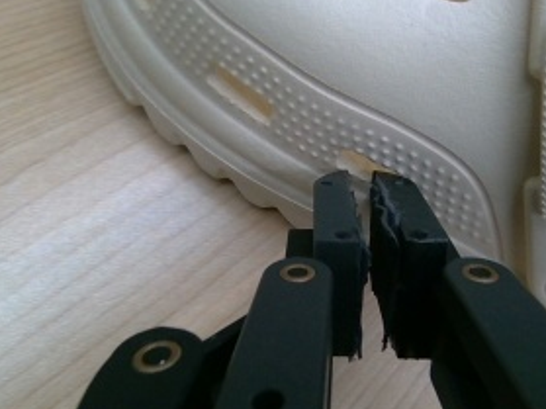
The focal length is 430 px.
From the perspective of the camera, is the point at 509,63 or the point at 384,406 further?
the point at 384,406

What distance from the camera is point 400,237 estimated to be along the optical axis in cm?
7.7

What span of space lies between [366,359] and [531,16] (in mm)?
100

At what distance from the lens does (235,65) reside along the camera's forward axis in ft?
0.329

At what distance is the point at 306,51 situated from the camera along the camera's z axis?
9.7 centimetres

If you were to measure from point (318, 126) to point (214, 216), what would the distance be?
4.5cm

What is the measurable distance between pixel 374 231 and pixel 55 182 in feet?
0.281

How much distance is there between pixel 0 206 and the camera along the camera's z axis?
0.378 ft

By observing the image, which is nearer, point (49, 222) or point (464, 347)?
point (464, 347)

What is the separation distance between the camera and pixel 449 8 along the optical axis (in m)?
0.090

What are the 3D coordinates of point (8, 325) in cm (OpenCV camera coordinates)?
(-6.2, 2.9, 10.8)

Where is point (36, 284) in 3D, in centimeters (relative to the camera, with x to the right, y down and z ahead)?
(-5.8, 2.0, 11.2)

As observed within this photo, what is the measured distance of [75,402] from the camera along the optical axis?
107 millimetres

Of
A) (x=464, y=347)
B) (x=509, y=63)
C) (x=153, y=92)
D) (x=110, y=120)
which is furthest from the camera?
(x=110, y=120)

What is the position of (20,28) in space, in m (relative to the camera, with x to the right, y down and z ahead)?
(-0.072, -0.051, 0.130)

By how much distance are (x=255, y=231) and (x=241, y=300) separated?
2.0 centimetres

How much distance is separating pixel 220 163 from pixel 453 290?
0.065 metres

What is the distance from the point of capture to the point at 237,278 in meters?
0.124

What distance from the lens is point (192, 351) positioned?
2.42 inches

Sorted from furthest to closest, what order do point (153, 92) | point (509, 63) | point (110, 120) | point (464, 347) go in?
1. point (110, 120)
2. point (153, 92)
3. point (509, 63)
4. point (464, 347)

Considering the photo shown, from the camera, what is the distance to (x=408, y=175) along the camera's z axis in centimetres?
9.8

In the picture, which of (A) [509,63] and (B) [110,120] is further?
(B) [110,120]

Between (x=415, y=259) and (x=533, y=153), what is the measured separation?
4.1 centimetres
